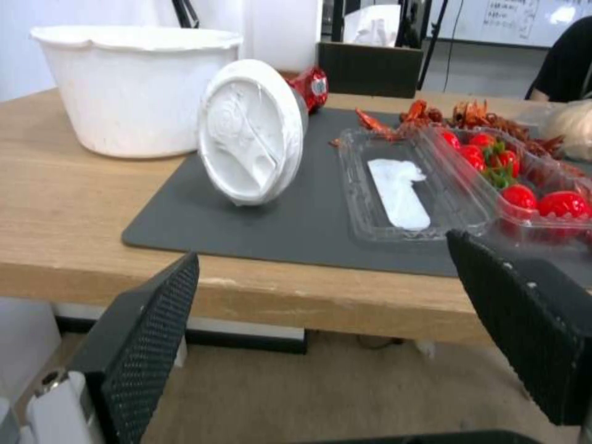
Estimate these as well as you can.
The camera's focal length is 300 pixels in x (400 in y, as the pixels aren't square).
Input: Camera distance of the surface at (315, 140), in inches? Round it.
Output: Approx. 16 inches.
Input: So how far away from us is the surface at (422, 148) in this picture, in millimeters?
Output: Approx. 345 millimeters.
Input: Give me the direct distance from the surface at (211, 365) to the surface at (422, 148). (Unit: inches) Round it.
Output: Approx. 37 inches.
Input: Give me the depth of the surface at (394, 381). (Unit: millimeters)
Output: Approx. 1036 millimeters.
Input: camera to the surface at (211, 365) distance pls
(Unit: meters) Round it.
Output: Approx. 1.04 meters.
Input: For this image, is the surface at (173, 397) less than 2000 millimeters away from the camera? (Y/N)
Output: Y.
